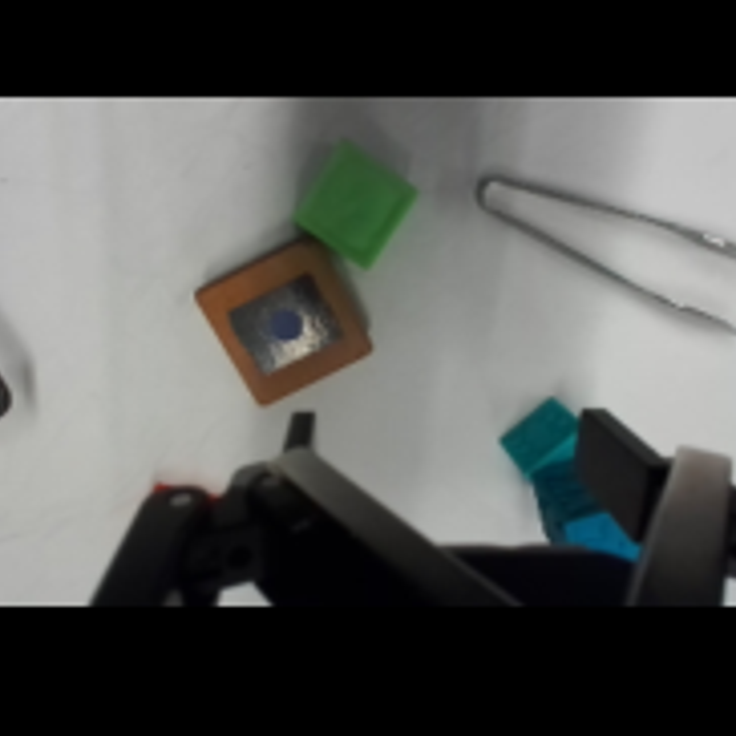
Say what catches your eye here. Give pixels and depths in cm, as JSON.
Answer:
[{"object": "block", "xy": [285, 321], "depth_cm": 31.9}, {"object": "green cube", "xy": [353, 204], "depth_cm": 28.9}]

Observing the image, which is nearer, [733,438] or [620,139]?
[620,139]

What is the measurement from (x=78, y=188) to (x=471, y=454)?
0.345 metres

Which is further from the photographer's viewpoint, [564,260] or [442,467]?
[442,467]

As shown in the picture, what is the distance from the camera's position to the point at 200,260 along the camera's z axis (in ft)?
1.104

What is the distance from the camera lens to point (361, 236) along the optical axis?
0.295m

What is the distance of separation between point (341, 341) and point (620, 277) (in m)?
0.214

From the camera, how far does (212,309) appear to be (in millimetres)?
312

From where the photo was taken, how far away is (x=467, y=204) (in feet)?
1.129

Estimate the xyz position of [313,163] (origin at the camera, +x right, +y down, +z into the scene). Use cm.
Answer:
(-3.7, -13.8, 32.6)

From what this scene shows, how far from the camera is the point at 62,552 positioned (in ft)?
1.278

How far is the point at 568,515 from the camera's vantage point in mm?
309

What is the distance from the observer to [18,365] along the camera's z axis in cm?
34.4

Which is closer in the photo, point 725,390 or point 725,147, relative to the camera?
point 725,147

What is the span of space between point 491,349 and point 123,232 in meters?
0.277

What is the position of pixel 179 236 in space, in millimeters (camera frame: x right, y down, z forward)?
(-130, -91, 331)

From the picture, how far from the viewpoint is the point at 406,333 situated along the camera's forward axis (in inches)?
14.43

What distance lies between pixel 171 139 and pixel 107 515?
0.947ft
